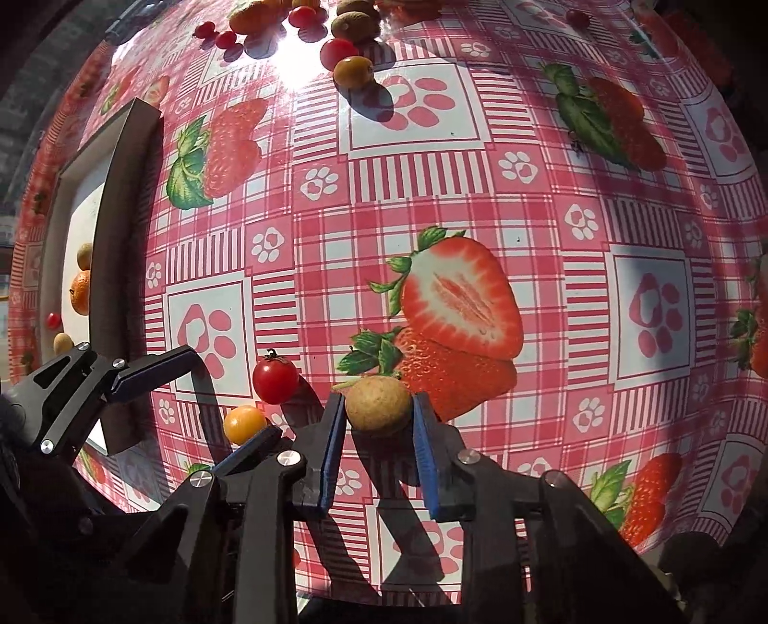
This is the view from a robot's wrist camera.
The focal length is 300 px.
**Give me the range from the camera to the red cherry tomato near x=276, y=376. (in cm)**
About 12.0 cm

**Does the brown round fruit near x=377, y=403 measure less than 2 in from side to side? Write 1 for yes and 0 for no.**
1

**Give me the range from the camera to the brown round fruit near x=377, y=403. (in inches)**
About 4.2 in

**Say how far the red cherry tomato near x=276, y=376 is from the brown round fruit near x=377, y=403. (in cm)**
About 4.6 cm

